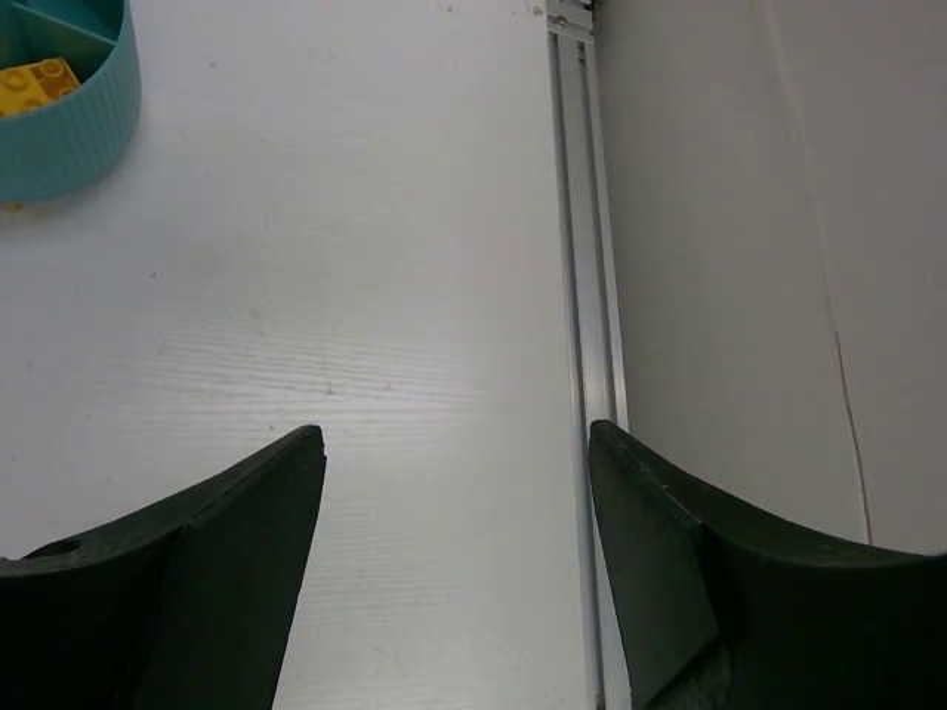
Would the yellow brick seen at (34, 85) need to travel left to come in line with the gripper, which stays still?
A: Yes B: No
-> B
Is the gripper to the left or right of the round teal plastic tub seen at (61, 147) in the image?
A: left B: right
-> B
